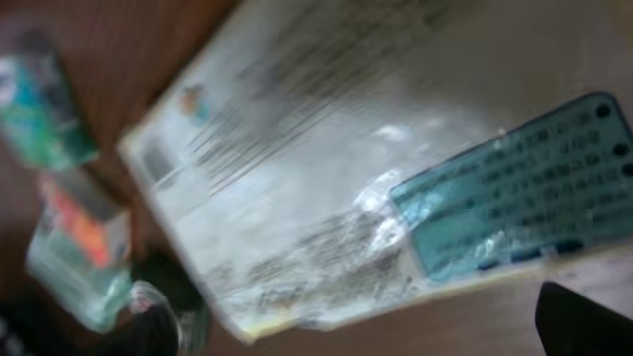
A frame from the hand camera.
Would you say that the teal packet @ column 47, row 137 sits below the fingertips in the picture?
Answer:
no
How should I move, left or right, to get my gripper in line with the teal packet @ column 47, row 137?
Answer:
left
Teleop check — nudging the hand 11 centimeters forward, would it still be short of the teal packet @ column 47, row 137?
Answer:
yes
